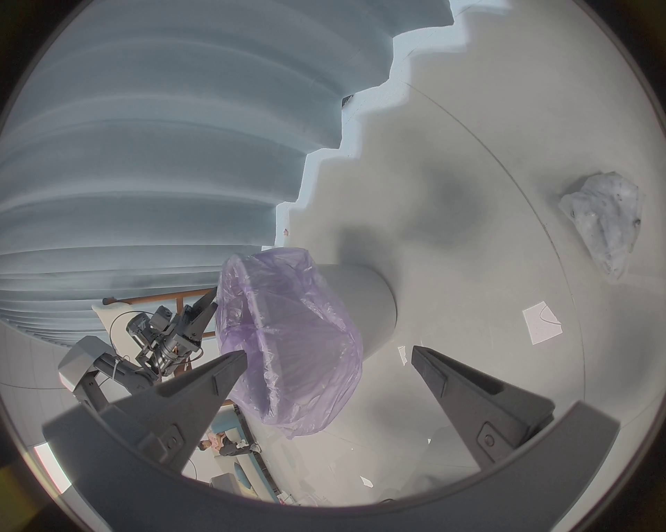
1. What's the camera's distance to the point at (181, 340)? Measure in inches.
About 9.6 in
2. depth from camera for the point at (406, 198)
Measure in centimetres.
About 27.8 cm
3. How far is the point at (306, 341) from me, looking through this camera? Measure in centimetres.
About 15.1 cm
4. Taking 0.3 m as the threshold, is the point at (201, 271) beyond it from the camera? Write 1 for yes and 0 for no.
1
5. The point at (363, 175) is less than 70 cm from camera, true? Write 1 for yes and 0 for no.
1
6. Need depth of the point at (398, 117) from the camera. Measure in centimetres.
About 26.2 cm
